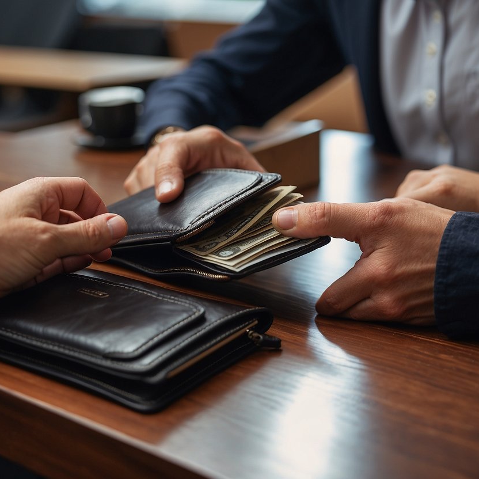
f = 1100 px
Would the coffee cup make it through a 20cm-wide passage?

yes

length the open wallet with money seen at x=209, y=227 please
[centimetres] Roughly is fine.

19cm

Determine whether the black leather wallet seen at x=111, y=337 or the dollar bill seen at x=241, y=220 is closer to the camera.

the black leather wallet

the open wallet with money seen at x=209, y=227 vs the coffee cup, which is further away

the coffee cup

